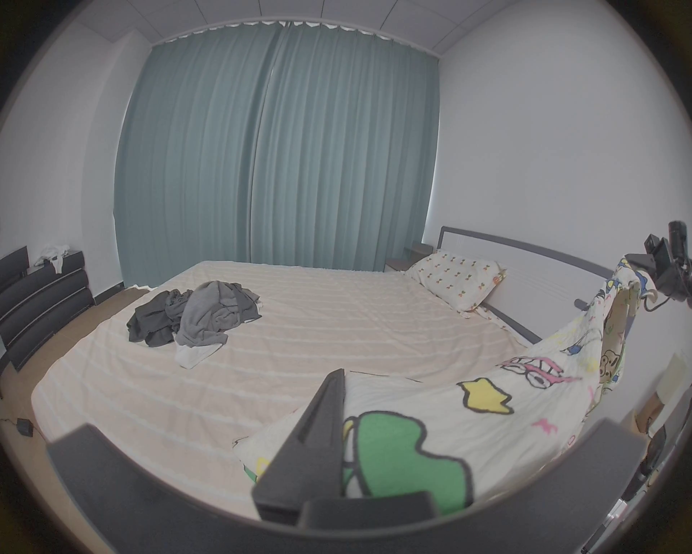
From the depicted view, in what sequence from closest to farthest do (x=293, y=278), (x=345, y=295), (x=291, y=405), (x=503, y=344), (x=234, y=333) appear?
1. (x=291, y=405)
2. (x=234, y=333)
3. (x=503, y=344)
4. (x=345, y=295)
5. (x=293, y=278)

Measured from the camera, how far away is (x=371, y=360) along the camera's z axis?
1.783 feet

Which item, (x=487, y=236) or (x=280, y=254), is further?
(x=280, y=254)

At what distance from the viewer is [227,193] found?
1.33 meters

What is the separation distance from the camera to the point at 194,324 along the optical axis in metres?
0.46

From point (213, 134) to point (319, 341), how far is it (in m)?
1.85

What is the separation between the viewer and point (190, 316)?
1.501ft

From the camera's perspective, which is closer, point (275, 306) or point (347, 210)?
point (275, 306)

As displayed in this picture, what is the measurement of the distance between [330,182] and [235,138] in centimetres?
91.8

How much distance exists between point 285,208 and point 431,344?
1455 mm

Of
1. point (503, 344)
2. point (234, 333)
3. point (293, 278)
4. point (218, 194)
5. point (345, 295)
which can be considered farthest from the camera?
point (218, 194)

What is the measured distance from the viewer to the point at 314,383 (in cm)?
43.8

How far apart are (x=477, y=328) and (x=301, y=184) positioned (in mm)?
1601

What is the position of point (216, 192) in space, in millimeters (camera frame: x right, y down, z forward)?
(-1095, -721, 1311)

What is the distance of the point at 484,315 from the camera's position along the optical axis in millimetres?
909

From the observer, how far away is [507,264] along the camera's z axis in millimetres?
881

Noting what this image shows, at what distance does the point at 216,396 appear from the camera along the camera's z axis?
34.1 cm

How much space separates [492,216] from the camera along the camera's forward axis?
101.1cm

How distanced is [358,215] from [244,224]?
3.275 feet

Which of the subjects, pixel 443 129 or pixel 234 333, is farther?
pixel 443 129

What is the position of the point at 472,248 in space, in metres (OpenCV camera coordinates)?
(0.909, -0.205, 1.173)

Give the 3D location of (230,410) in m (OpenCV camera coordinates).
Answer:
(-0.255, 0.297, 0.317)

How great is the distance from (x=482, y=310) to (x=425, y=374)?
73.9 centimetres
